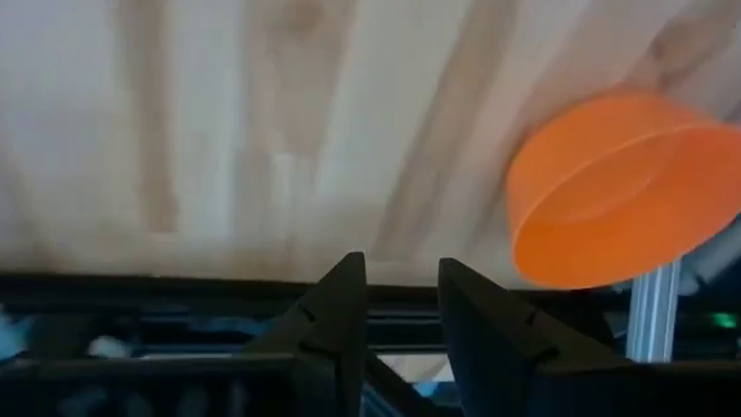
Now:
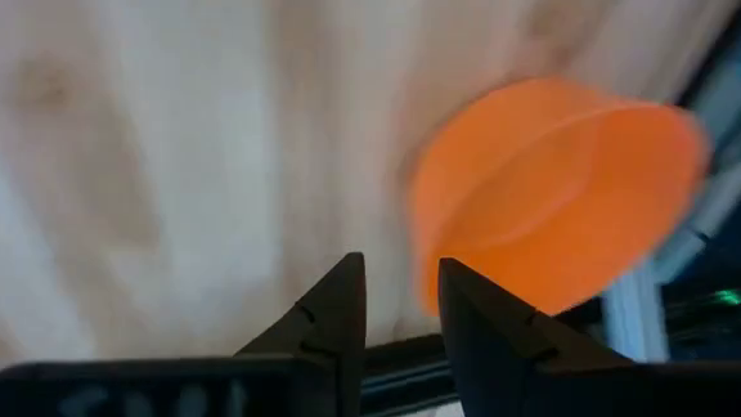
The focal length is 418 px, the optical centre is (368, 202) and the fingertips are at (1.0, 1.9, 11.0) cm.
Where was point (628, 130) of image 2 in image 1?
[707, 145]
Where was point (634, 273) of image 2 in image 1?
[662, 275]
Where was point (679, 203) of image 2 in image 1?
[730, 214]
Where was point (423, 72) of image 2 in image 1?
[563, 68]
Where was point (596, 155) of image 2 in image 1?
[671, 162]
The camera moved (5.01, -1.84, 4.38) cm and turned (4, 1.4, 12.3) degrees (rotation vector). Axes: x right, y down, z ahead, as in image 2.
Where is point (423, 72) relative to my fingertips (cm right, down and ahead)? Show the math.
Same point in image 1: (563, 68)
Lens distortion: small
With the camera's turn undone = (563, 68) rotated by (-4, -1.4, -12.3) degrees = (518, 65)
Disparity in x = 518 - 423 = 95 px
Pixels from centre = 518 - 368 = 150 px
Depth = (focal length × move right - pixels from centre × move ahead) / disparity = (418 × 5.01 - 150 × 4.38) / 95 = (2094.18 - 657) / 95 = 1437.18 / 95 = 15.1 cm
Right of the camera = (x - centre x) × depth / focal length = (423 - 368) × 15.1 / 418 = 2.0 cm
Down from the camera = (y - centre y) × depth / focal length = (72 - 202) × 15.1 / 418 = -4.7 cm
From the fingertips = (right, down, depth) - fingertips = (2.0, -4.7, 15.1) - (1.0, 1.9, 11.0) = (1.0, -6.6, 4.1) cm
Would closing now pinch that exact spot? no
